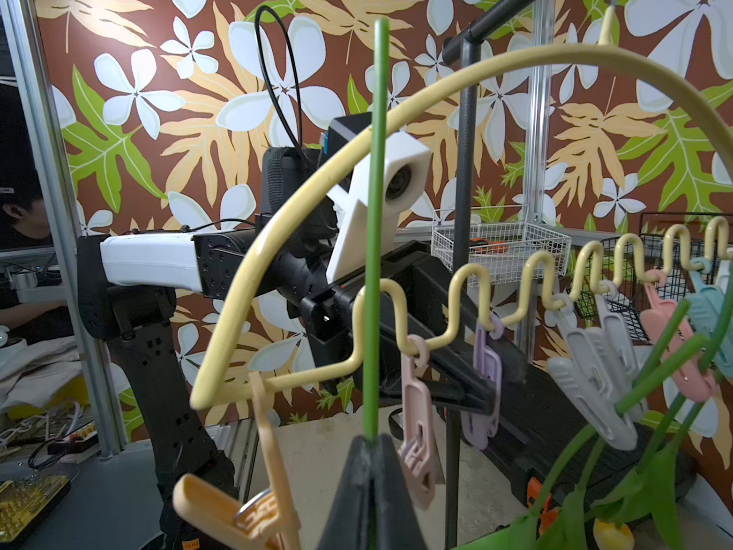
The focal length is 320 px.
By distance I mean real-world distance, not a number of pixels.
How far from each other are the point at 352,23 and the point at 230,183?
15.62 inches

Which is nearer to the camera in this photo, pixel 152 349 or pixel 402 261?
pixel 402 261

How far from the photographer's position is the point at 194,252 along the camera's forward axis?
0.314m

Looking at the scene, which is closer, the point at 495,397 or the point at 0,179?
the point at 495,397

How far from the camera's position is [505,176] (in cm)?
79.5

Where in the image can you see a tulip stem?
(377, 187)

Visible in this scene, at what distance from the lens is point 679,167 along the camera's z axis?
0.500 m

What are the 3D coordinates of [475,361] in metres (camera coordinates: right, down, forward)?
(0.059, 0.043, 0.169)

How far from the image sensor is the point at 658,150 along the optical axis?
1.730 ft

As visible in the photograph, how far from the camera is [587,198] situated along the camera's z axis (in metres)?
0.670

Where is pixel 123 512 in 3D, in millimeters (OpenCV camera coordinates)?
(-416, 378, 544)

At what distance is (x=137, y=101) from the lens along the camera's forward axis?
0.596 metres

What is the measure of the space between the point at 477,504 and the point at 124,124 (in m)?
0.900

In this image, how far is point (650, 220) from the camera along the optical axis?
549 millimetres

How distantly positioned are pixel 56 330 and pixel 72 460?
14.44 inches

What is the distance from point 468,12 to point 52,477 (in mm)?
1194

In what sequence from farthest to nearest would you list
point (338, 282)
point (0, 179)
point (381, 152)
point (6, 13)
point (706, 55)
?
point (0, 179) > point (6, 13) > point (706, 55) > point (338, 282) > point (381, 152)

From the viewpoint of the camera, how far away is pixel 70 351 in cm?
81.9
